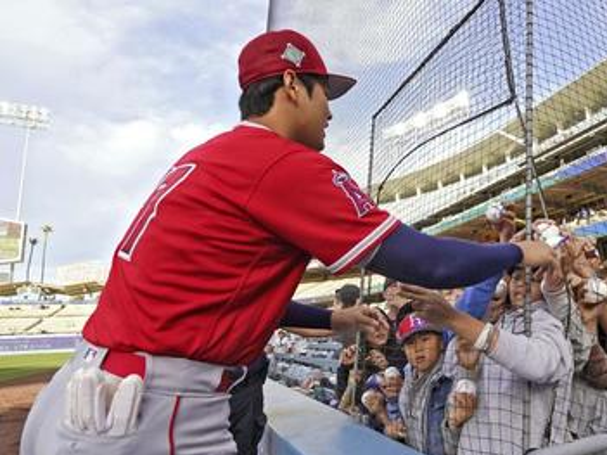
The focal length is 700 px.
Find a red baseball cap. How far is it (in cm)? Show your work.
Location: (286, 59)
Endpoints: (241, 51), (355, 80)
Span in pixels = √((355 - 241)² + (80 - 51)²) = 118 px
Actual span ≈ 28.1 cm
Distance from the camera = focal length · actual span / span in pixels = 700 · 28.1 / 118 = 166.7 cm
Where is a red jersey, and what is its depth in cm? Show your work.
Location: (232, 248)
Endpoints: (90, 341), (343, 172)
Span in pixels = √((343 - 90)² + (341 - 172)²) = 304 px
Actual span ≈ 63.7 cm
Distance from the camera = focal length · actual span / span in pixels = 700 · 63.7 / 304 = 146.7 cm
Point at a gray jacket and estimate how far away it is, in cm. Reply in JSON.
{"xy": [514, 393], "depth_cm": 195.0}
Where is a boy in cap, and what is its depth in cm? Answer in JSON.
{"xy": [429, 393], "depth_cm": 236.3}
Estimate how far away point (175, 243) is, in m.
1.469
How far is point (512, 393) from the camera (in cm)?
195.5
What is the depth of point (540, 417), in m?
1.893
